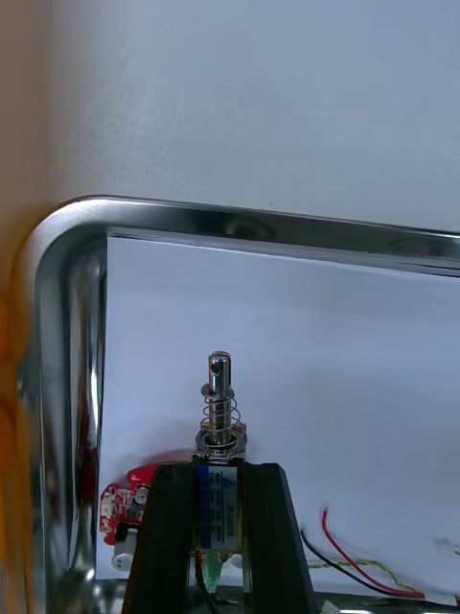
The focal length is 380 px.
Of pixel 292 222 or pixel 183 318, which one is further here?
pixel 183 318

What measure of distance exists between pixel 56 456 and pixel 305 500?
13.9 centimetres

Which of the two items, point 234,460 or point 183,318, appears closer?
point 234,460

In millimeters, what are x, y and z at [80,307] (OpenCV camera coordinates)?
(-64, 5, 173)

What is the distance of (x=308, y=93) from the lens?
16.3 cm

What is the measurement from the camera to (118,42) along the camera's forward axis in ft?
0.505

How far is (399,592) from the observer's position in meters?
0.239

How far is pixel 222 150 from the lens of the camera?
167 millimetres

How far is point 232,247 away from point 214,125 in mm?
54

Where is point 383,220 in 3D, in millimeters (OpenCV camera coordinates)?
(78, -37, 178)

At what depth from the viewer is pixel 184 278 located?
0.588 ft

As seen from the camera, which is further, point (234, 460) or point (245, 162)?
point (245, 162)

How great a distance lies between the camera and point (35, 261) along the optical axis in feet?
0.488

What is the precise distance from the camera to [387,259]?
180mm

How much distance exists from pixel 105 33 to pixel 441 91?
0.147 metres

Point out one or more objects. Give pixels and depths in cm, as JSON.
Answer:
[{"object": "metal tray", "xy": [241, 222], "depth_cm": 14.6}]

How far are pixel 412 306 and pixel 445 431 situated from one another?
78 mm

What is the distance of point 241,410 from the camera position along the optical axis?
0.199 metres
